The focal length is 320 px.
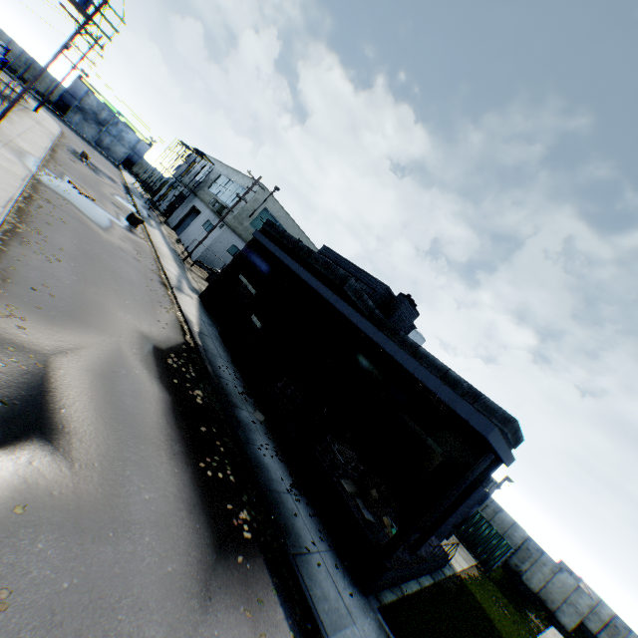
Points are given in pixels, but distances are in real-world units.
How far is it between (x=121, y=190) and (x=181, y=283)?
20.5 metres

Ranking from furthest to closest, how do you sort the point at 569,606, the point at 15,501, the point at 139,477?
the point at 569,606
the point at 139,477
the point at 15,501

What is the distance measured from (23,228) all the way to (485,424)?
16.4 metres

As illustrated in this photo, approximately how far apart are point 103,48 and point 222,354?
19196 millimetres

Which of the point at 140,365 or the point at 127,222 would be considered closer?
the point at 140,365

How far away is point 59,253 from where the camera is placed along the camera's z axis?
1215 centimetres

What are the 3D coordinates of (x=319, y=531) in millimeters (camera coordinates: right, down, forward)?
(16, 6625, 9930)

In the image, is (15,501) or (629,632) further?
(629,632)

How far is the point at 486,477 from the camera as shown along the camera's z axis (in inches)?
442

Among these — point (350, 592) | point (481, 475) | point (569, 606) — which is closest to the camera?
point (350, 592)

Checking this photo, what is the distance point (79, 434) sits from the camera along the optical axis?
6.54 meters

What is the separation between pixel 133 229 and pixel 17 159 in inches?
312

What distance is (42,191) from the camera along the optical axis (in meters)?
16.0

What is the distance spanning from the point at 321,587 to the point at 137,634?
4827 millimetres

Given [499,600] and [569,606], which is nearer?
[499,600]

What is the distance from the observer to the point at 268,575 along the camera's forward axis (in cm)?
730

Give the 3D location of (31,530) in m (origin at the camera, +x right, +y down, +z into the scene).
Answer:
(-4.20, 3.09, 4.66)

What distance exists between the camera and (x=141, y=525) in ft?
19.6

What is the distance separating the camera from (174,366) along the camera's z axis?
1188 centimetres

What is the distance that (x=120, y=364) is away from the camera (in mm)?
9461

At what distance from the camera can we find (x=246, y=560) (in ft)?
23.5

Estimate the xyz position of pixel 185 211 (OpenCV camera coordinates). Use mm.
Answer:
(-15879, -12787, 38062)

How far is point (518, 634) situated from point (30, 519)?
73.1 feet
